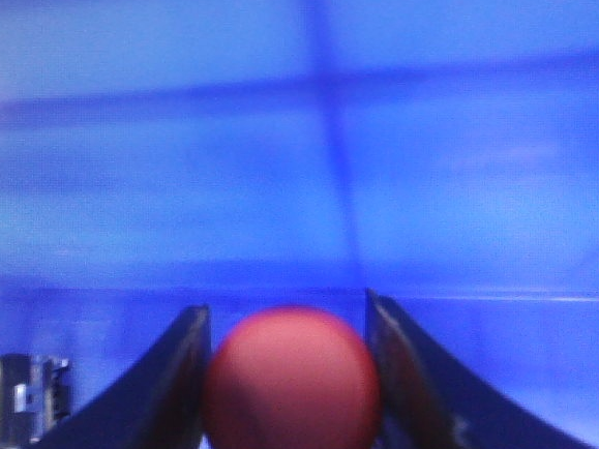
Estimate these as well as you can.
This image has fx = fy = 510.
> If the grey component were in the middle of the frame, which direction, right or left, would the camera turn to put the red button seen at x=293, y=383 there instead?
Right.
> Suppose the grey component were carried across to the other side of the gripper. Would the gripper then be to the left of it, as the camera sees it?
Yes.
